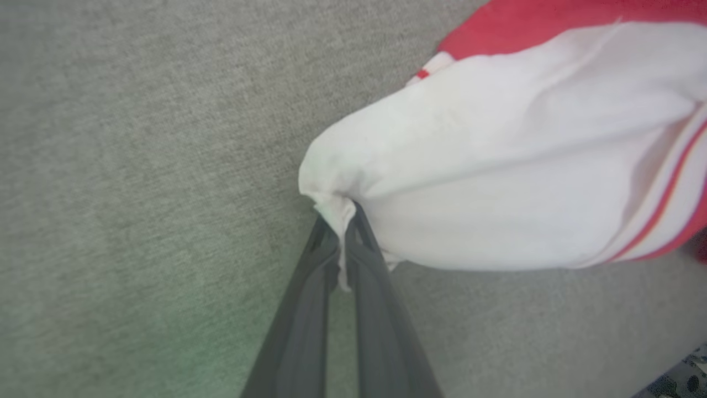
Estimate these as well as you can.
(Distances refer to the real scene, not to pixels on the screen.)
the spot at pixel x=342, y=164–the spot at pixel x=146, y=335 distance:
8.6 cm
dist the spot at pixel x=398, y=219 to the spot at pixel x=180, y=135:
7.7 cm
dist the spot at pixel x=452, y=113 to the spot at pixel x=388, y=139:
2.4 cm
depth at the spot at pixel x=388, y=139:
8.9 cm
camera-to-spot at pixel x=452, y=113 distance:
9.1 cm
